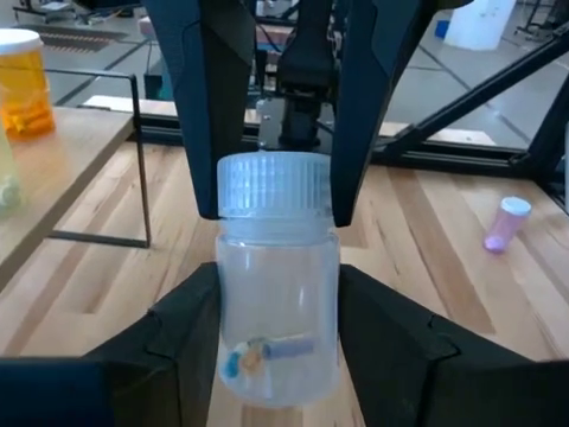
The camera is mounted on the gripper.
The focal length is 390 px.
Q: To set a cup at the far left of the pair in the image, next to which object should it go, the white cap at column 274, row 183 or the pink bottle at column 513, row 211?
A: the white cap
Q: Hit the pink bottle at column 513, row 211 from its right side, as seen in the image: would it move toward the picture's middle?
A: yes
Q: First claim: the white cap at column 274, row 183 is closer to the camera than the pink bottle at column 513, row 211. Second claim: the pink bottle at column 513, row 211 is closer to the camera than the white cap at column 274, row 183. Which should be accepted, the second claim or the first claim?
A: the first claim
